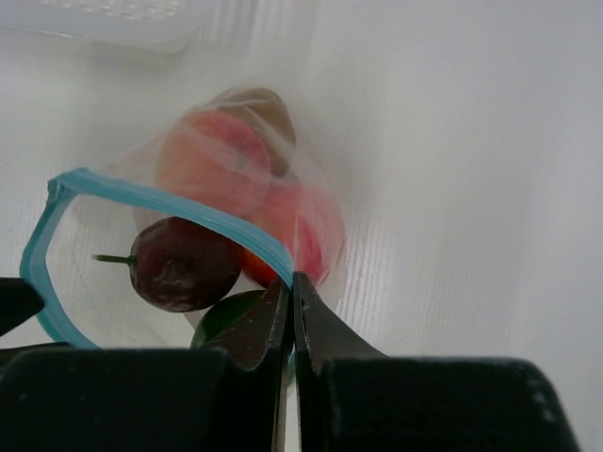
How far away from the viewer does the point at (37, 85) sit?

28.5 cm.

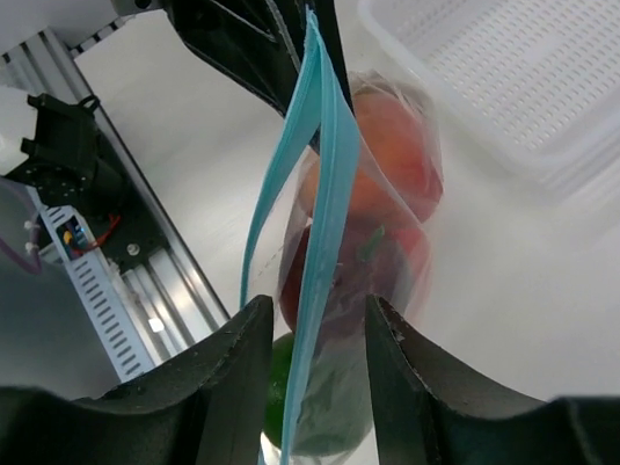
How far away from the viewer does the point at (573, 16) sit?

51.3 cm.

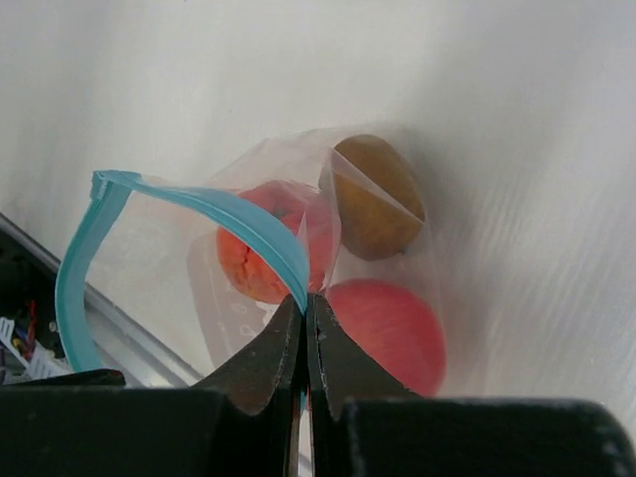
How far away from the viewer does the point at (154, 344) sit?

38.8 cm.

